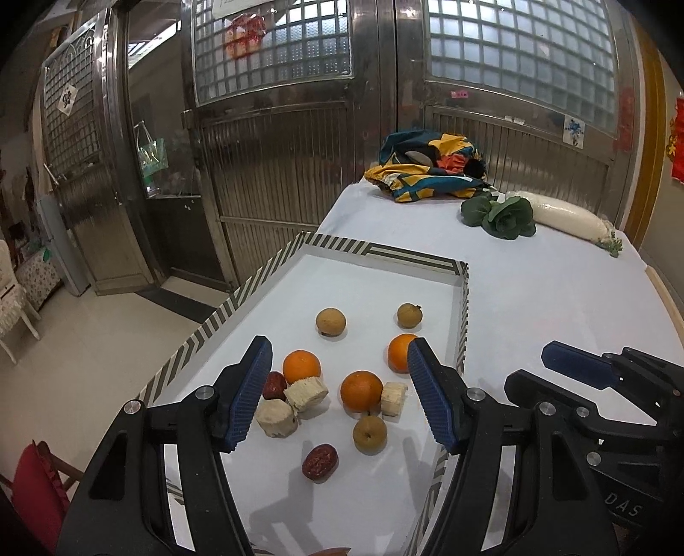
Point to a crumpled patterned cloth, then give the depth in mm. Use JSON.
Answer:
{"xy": [427, 170], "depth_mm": 523}

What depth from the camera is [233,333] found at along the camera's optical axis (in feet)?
0.844

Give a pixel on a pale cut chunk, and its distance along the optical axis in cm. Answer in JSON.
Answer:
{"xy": [277, 417], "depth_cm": 16.5}

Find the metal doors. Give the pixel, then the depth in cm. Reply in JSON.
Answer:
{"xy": [278, 162], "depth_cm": 82.9}

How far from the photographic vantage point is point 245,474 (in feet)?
0.476

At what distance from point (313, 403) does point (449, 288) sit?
0.702 feet

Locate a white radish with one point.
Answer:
(568, 218)

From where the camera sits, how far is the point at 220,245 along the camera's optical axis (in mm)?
1166

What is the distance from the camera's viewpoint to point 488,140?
1.862 ft

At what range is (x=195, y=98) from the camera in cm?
73.5

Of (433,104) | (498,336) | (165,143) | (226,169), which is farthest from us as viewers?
(165,143)

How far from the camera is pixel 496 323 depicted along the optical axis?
25.5cm

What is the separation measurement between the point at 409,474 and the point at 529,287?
0.296 m

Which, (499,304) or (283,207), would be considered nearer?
(499,304)

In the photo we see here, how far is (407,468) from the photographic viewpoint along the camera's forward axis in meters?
0.149

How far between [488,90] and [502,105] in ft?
0.179

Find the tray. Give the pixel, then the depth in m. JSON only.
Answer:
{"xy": [273, 267], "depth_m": 0.311}

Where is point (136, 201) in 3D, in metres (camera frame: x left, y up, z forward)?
(1.332, 0.516, 1.303)

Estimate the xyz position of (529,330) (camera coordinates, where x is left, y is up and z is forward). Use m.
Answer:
(-0.219, -0.059, 0.241)

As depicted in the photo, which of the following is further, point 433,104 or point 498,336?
point 433,104

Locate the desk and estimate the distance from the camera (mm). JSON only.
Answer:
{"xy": [555, 291], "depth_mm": 288}

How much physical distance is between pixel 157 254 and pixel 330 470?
1.936 meters

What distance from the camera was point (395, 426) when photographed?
6.97 inches
